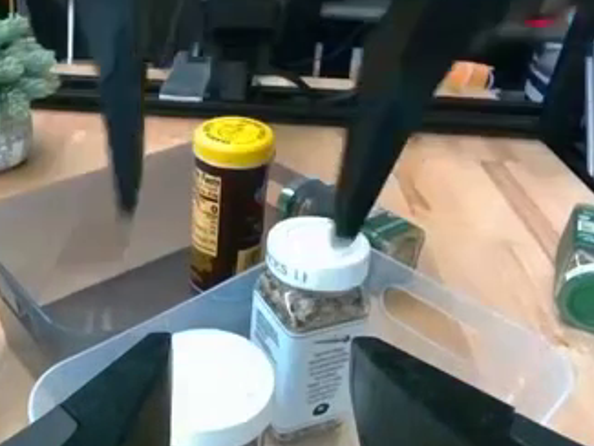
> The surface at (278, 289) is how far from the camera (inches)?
It's 10.2 in away.
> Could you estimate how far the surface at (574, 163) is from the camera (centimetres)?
I'd estimate 66.7 cm.
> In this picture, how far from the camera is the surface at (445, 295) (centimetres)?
The depth is 29.7 cm.
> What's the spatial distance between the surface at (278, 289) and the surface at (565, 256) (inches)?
Somewhere around 10.5 in.
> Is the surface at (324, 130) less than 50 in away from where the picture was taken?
yes
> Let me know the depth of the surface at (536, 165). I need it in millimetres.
I'd say 652 mm.
